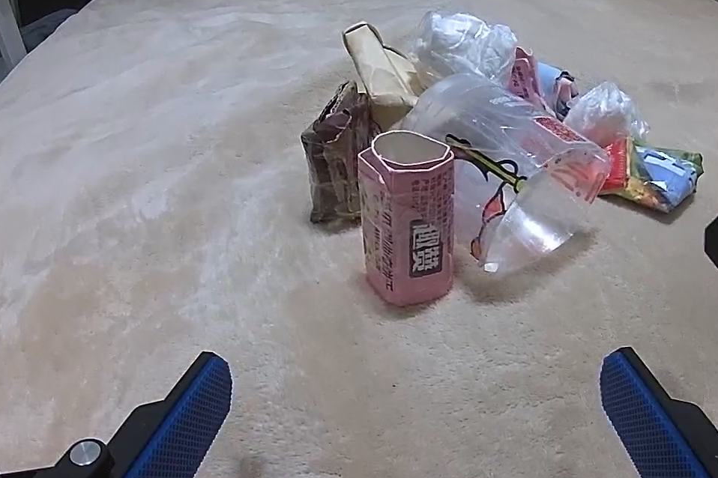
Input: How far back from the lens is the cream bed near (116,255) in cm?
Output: 19.8 centimetres
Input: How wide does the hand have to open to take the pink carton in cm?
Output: 3.5 centimetres
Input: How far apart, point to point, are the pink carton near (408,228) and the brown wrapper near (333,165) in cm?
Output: 6.3 centimetres
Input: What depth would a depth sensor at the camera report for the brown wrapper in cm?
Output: 20.7 centimetres
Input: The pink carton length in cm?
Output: 7.0 centimetres
